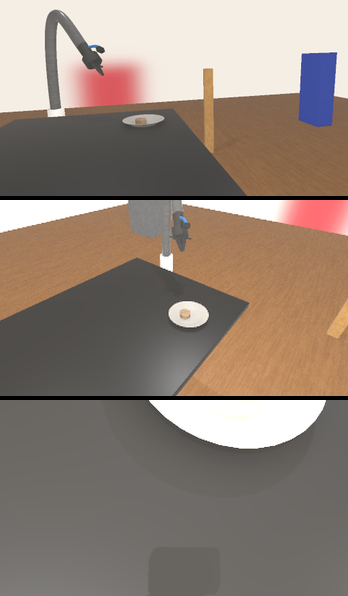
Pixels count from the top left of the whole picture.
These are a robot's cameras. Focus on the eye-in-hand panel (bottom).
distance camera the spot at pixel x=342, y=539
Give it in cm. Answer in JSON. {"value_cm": 35.9}
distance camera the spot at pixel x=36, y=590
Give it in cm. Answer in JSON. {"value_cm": 31.1}
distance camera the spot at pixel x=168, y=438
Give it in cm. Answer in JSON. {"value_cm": 36.6}
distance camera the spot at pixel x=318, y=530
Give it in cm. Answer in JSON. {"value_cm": 35.9}
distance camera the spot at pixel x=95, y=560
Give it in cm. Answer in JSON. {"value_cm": 32.3}
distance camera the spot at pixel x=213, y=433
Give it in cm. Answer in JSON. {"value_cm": 35.4}
